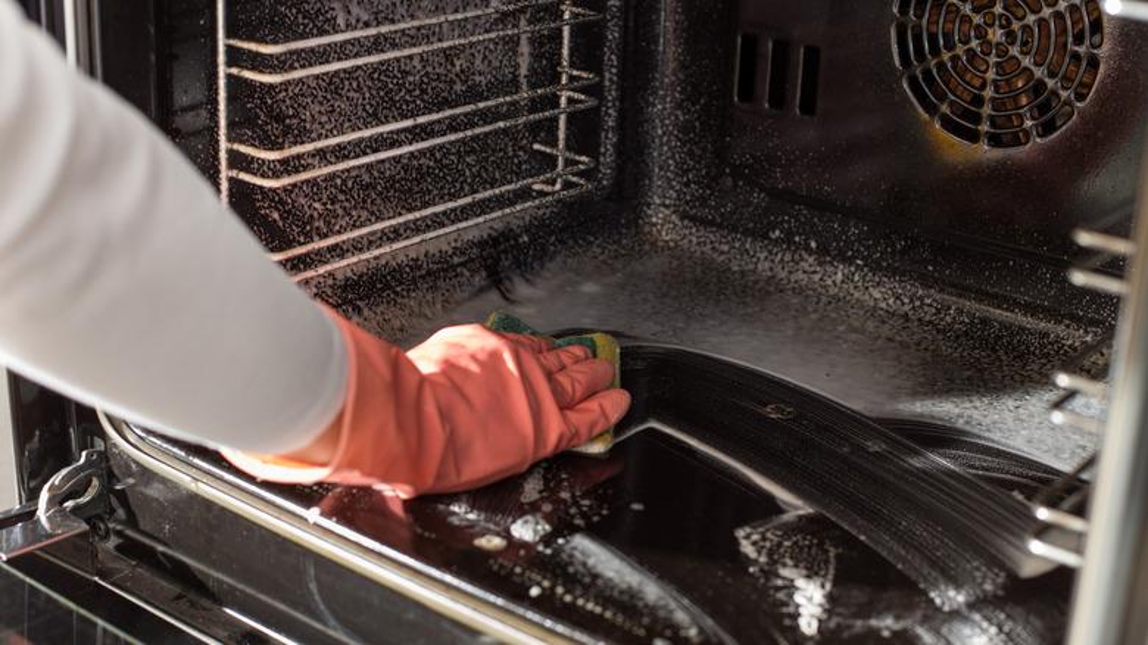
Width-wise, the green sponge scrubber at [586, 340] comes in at 7 cm.
